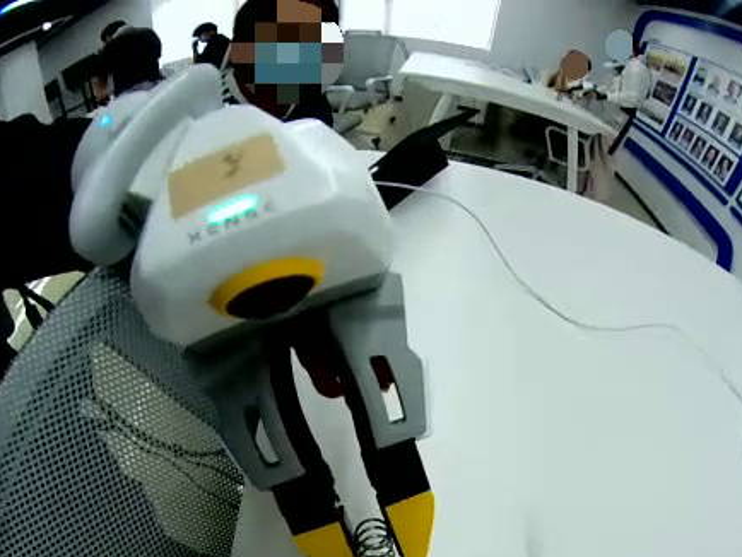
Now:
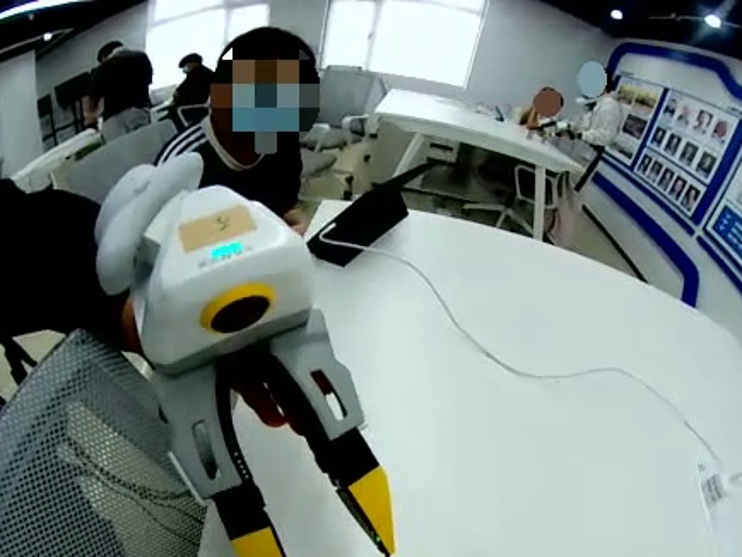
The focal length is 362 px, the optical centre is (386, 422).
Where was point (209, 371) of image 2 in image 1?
moved
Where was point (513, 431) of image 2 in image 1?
[575, 383]
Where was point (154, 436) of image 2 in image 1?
[193, 389]
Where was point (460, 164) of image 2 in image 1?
[489, 126]
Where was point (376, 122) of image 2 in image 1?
[401, 83]
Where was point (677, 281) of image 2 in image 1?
[711, 250]
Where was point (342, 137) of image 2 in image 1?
[367, 99]
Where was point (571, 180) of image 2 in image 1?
[604, 143]
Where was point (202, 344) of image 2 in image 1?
moved
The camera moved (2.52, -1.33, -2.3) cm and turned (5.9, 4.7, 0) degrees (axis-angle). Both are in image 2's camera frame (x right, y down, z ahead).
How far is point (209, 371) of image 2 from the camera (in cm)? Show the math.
In image 1: it moved, so can't triangulate
Depth ≈ 14.9 cm
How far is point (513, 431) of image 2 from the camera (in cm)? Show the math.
In image 1: (575, 383)
Lens distortion: too large to triangulate
Depth ≈ 34.6 cm
